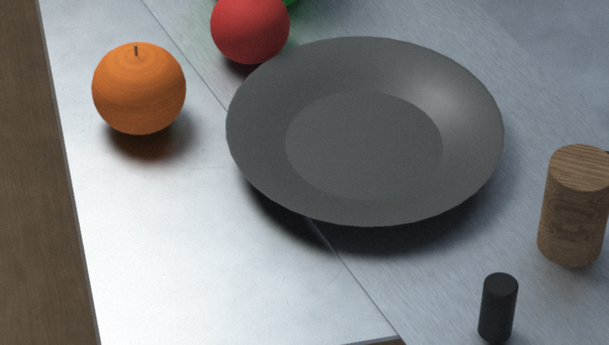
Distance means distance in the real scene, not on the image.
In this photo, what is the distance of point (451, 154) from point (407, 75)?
0.300ft

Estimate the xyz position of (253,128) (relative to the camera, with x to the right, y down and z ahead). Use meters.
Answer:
(-0.039, -0.034, 1.279)

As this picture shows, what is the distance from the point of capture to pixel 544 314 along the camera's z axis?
3.823 ft

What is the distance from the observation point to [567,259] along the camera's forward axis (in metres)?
1.19

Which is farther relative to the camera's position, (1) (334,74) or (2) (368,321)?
(1) (334,74)

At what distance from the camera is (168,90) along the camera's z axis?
125.8cm

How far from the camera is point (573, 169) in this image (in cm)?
115.8

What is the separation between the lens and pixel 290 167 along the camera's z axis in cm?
126.2

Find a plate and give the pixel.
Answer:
(365, 131)

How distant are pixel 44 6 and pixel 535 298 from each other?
0.51 meters

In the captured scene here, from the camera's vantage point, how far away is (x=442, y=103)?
1.31m

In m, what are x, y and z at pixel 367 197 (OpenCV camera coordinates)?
(0.048, 0.019, 1.241)

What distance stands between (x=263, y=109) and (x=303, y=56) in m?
0.07

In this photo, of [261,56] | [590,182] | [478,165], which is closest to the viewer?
[590,182]

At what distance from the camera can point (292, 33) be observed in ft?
4.54

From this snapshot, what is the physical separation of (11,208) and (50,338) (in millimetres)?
263

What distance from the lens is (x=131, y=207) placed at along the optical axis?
1.24 meters

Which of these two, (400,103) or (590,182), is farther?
(400,103)
